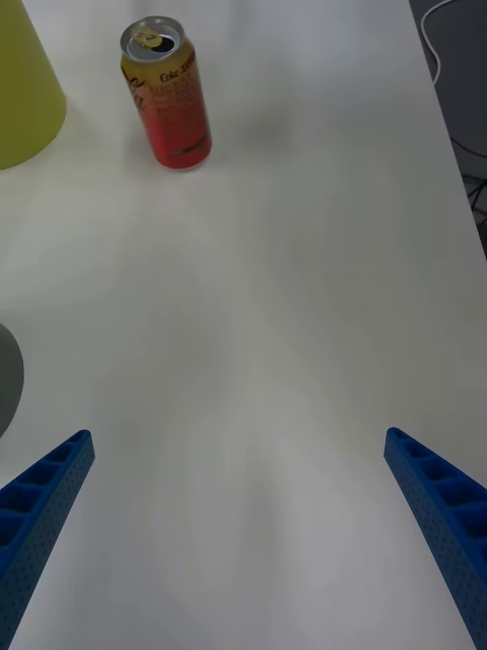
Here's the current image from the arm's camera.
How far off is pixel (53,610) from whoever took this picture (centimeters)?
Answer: 29.8
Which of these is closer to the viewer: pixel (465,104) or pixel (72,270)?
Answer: pixel (72,270)
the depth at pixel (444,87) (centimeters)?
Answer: 143.1
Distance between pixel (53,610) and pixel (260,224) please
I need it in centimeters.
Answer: 36.3
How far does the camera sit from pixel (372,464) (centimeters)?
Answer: 30.7
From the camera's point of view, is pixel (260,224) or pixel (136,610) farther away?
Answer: pixel (260,224)
